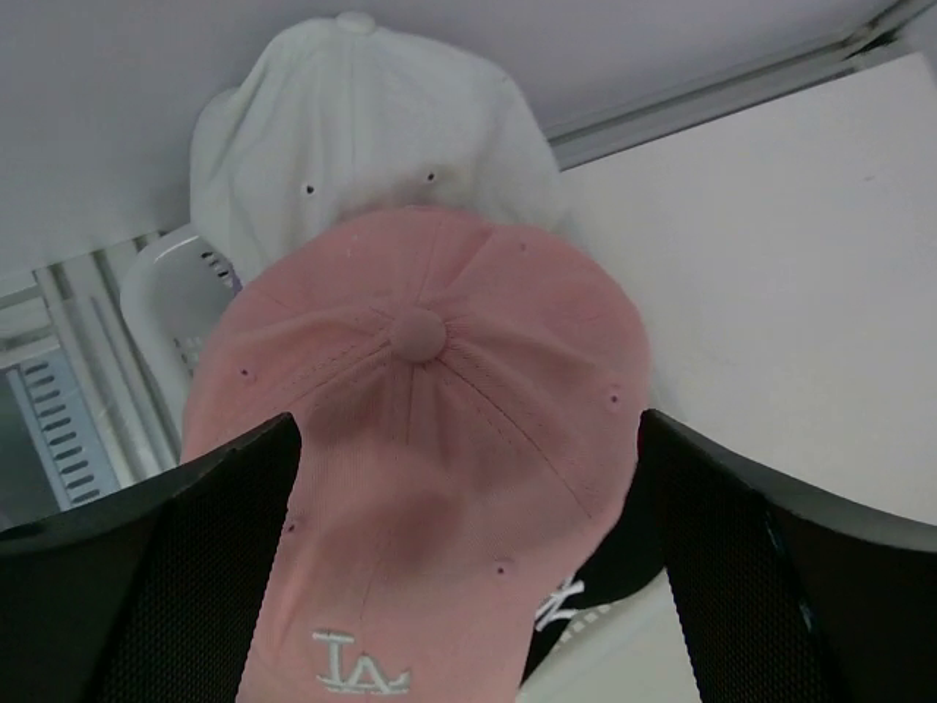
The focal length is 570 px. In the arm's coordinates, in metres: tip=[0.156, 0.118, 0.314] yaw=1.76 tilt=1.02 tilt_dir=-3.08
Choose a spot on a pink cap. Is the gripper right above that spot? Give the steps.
Pink cap: pixel (426, 440)
Where the gripper would land: (443, 418)
Offset right in the picture ≈ -0.005 m
Offset up in the picture ≈ -0.007 m
Picture right, in the arm's axes = (cos(yaw), sin(yaw)) = (cos(1.76), sin(1.76)) = (-0.188, 0.982)
Picture up, in the arm's axes = (-sin(yaw), cos(yaw)) = (-0.982, -0.188)
Move = offset right · picture right + offset up · picture up = -0.005 · (-0.188, 0.982) + (-0.007) · (-0.982, -0.188) = (0.008, -0.004) m
New position = tip + move = (0.156, 0.118) + (0.008, -0.004) = (0.164, 0.114) m
Length of the move = √(0.008² + (-0.004)²) = 0.009 m
Lined up (within 0.02 m)? 0.009 < 0.02, so yes
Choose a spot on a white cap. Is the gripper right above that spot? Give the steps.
White cap: pixel (366, 134)
Where the gripper would land: (443, 418)
Offset right in the picture ≈ -0.025 m
Offset up in the picture ≈ 0.122 m
Picture right, in the arm's axes = (cos(yaw), sin(yaw)) = (cos(1.76), sin(1.76)) = (-0.188, 0.982)
Picture up, in the arm's axes = (-sin(yaw), cos(yaw)) = (-0.982, -0.188)
Move = offset right · picture right + offset up · picture up = -0.025 · (-0.188, 0.982) + 0.122 · (-0.982, -0.188) = (-0.115, -0.047) m
New position = tip + move = (0.156, 0.118) + (-0.115, -0.047) = (0.041, 0.071) m
Length of the move = √((-0.115)² + (-0.047)²) = 0.124 m
Lined up (within 0.02 m)? 0.124 ≥ 0.02, so no
